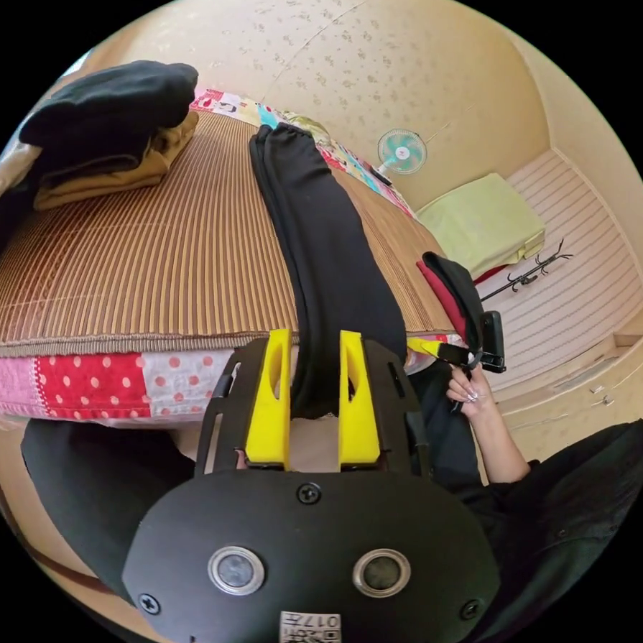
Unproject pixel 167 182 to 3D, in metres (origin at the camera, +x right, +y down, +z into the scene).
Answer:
(-0.228, -0.213, 0.212)

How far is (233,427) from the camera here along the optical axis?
0.211 ft

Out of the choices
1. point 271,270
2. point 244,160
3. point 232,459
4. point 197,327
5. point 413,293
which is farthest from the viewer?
point 413,293

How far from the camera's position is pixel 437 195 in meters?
1.570

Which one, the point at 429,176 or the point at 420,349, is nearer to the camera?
the point at 420,349

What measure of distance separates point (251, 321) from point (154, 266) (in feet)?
0.382

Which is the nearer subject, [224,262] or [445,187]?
[224,262]

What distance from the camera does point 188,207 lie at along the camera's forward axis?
21.4cm

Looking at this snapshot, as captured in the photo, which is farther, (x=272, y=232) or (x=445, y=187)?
(x=445, y=187)

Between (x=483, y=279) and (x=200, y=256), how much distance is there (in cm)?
236.5

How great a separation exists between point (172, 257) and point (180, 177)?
18.7cm

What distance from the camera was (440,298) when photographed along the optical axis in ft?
2.087

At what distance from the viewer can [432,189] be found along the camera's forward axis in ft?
4.951

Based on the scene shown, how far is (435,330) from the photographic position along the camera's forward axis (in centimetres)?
49.0

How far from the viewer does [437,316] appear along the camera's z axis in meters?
0.555

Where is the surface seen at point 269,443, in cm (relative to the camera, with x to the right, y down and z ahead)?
(-1.8, 4.2, 6.1)

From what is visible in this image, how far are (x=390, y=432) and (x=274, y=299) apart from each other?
18.8cm

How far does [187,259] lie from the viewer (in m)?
0.182

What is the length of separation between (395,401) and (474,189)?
7.544ft

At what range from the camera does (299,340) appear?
0.216 metres

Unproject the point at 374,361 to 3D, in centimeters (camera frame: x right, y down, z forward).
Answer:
(2.6, 2.0, 9.8)

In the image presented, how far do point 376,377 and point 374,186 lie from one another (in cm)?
115.2

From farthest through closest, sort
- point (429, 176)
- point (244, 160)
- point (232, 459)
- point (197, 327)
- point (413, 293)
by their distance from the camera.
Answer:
point (429, 176)
point (413, 293)
point (244, 160)
point (197, 327)
point (232, 459)
